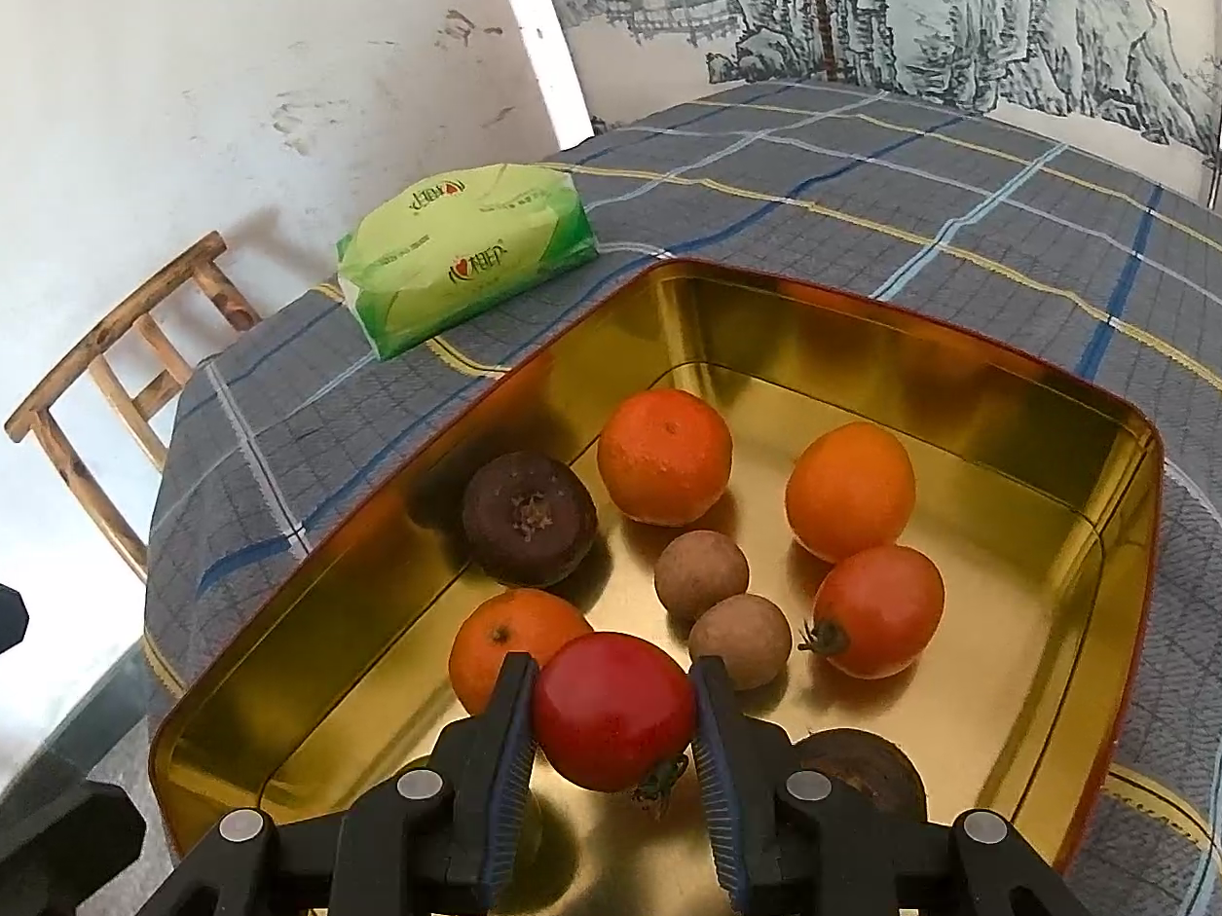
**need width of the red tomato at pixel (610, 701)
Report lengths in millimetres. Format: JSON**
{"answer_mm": 30}

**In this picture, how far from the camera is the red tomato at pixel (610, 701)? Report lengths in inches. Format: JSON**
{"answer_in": 4.0}

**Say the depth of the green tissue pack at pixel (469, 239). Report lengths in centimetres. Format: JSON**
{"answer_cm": 27.5}

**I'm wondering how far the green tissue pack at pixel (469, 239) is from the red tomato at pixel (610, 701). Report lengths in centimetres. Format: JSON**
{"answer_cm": 25.4}

